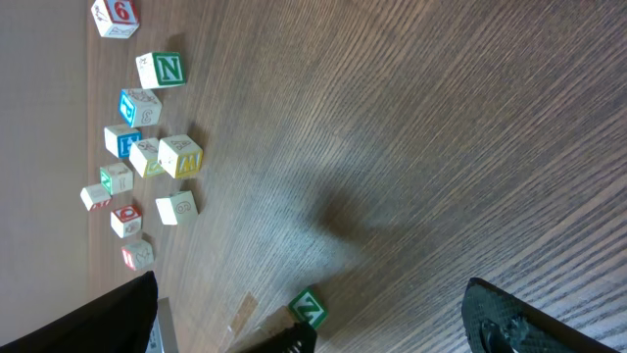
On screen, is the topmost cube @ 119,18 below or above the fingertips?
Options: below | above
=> above
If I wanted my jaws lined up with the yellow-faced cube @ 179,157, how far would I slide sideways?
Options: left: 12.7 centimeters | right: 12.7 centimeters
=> left: 12.7 centimeters
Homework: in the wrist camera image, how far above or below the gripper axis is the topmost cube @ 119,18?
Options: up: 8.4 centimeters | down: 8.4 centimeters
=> up: 8.4 centimeters
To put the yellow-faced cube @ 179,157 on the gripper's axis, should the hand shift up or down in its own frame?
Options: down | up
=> down
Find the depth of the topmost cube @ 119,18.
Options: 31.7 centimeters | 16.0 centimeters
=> 31.7 centimeters
